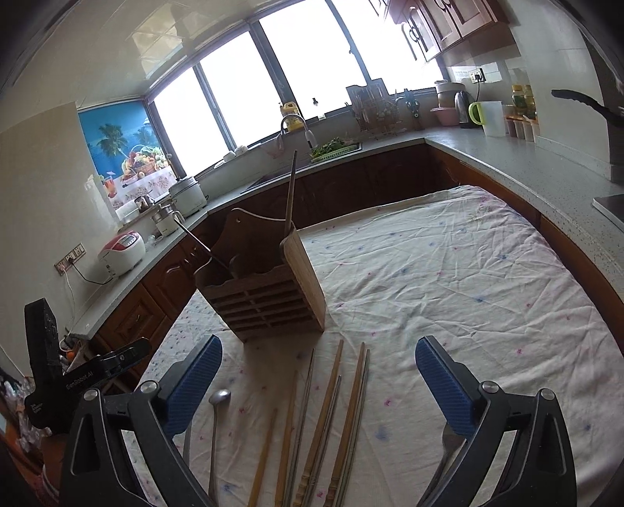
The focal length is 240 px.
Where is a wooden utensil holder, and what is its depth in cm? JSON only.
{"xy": [273, 296], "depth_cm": 29.8}
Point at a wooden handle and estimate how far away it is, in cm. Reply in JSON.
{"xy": [265, 449], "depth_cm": 20.1}
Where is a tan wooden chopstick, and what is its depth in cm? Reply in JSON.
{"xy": [312, 451], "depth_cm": 18.7}
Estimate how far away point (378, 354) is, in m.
0.261
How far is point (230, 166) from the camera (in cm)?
184.6
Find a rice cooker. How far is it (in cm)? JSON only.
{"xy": [124, 250], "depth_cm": 100.8}
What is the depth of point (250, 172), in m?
1.838
